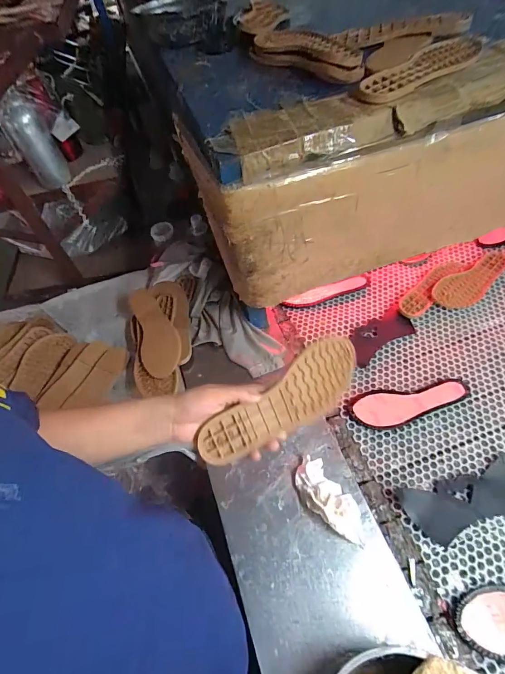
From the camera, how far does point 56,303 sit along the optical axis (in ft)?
2.99

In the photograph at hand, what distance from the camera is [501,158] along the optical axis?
545 mm

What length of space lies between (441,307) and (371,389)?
0.889 feet

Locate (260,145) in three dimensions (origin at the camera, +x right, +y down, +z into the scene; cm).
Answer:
(1.2, -26.8, 48.5)

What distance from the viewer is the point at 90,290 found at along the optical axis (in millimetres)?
938

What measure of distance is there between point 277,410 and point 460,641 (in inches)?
16.59

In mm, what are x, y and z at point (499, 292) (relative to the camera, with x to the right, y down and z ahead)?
(580, -105, 813)

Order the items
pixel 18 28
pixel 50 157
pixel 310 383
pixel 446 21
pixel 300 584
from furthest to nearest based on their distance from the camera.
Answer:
pixel 50 157, pixel 18 28, pixel 446 21, pixel 300 584, pixel 310 383

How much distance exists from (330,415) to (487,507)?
0.951 ft

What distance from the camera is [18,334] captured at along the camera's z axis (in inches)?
32.42

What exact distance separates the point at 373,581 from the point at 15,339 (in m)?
0.87

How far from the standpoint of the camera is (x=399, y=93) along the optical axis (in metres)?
0.50

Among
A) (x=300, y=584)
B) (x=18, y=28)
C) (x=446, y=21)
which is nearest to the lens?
(x=300, y=584)

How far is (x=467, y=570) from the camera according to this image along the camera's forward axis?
20.54 inches

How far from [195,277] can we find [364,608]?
2.346 feet

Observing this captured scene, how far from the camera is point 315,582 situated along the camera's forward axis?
51.9 cm

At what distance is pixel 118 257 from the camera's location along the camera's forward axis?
127.9 cm

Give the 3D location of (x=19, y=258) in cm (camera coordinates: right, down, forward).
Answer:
(-80.3, -26.9, 119.3)

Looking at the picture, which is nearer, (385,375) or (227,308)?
(385,375)

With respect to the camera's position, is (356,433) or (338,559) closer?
(338,559)

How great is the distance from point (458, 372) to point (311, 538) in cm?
44.5

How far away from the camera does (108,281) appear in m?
0.94
